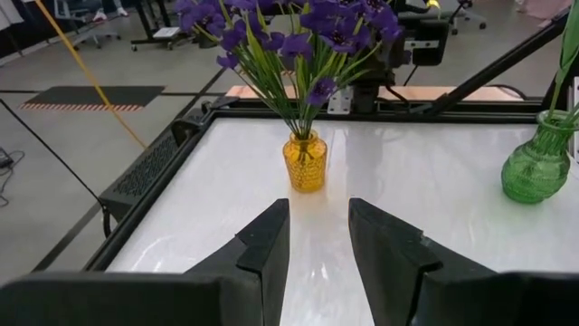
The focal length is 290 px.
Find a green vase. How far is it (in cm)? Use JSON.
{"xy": [536, 167], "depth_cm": 40.4}
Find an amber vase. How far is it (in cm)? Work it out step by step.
Location: (305, 163)
Endpoints: (285, 161), (326, 161)
Span in pixels = 326 - 285 = 41 px
True span ≈ 6.6 cm
Depth = focal length × true span / span in pixels = 290 × 6.6 / 41 = 46.7 cm
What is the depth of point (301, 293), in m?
0.376
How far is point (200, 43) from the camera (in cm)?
418.0
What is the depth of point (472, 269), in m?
0.059
